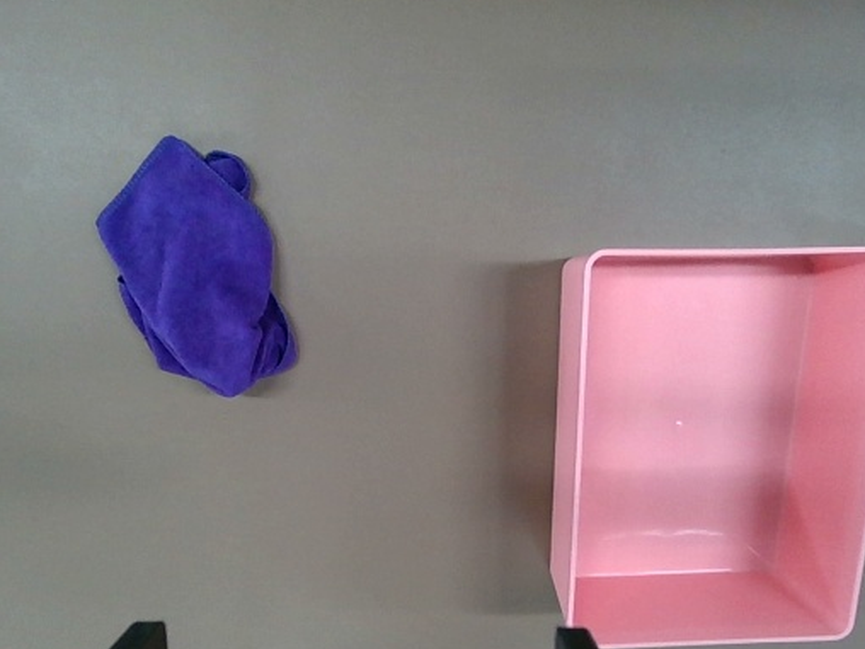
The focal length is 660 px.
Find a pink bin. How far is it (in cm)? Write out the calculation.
Position in the image: (726, 375)
Endpoints: (723, 642), (739, 251)
Span in pixels = sqrt((739 - 723)**2 + (642 - 251)**2) = 391 px
Physical span ~ 33.3 cm
Distance from the camera = focal length * physical span / span in pixels = 660 * 33.3 / 391 = 56.2 cm
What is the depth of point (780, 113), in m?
0.54
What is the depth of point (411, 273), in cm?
56.0
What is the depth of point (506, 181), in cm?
54.3
